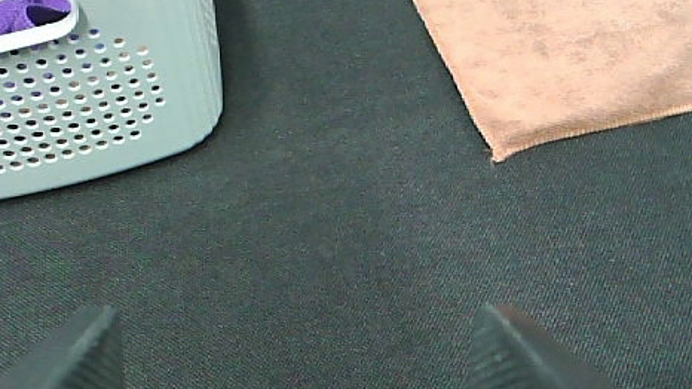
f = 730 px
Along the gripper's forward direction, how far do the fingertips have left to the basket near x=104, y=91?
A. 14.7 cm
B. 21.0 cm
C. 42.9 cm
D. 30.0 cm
D. 30.0 cm

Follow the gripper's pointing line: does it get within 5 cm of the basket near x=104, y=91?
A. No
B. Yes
A. No

